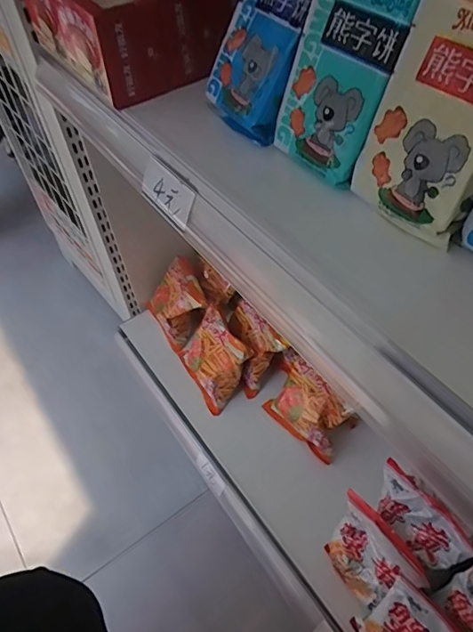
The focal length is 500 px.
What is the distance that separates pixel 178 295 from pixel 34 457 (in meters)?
0.43

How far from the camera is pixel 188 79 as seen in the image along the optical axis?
536 mm

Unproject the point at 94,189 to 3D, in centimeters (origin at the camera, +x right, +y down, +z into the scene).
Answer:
(-22.3, -19.9, 78.4)

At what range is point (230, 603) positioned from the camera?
35.26 inches

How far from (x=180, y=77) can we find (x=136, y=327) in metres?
0.54

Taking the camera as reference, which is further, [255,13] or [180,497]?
[180,497]

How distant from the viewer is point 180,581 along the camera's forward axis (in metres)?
0.88

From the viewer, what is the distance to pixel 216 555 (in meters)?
0.89

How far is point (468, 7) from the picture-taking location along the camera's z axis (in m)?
0.29

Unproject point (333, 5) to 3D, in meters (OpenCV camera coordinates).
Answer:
(0.070, -0.221, 0.356)

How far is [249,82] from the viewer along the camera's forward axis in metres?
0.43

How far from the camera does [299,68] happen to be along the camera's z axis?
1.278ft

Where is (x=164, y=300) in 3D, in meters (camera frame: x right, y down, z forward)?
(-0.135, -0.029, 0.929)

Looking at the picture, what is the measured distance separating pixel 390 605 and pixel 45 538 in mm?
594

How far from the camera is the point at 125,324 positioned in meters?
0.97

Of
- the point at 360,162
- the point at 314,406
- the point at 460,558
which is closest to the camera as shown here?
the point at 360,162

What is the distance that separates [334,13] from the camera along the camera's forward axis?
13.99 inches

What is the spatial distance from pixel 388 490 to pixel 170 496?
1.343 ft

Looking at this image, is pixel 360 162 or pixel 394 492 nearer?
pixel 360 162

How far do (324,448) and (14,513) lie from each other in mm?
564

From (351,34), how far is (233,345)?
0.52 meters

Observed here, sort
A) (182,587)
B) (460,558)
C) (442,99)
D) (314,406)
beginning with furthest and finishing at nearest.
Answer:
(182,587), (314,406), (460,558), (442,99)

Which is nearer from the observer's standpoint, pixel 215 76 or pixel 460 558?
pixel 215 76
